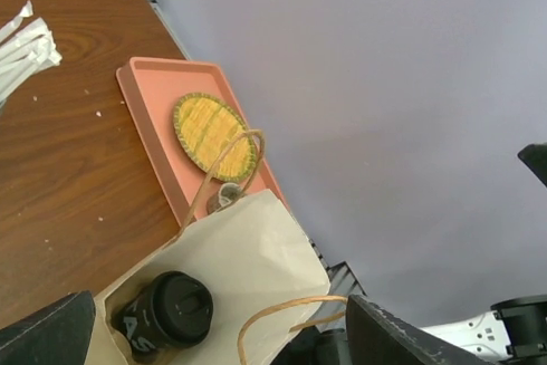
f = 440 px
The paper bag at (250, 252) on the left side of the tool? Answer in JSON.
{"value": false}

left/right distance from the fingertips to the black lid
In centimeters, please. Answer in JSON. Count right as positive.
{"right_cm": -5.8}

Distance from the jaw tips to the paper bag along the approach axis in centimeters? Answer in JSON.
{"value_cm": 20.8}

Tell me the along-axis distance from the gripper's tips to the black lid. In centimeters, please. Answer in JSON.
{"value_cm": 18.3}

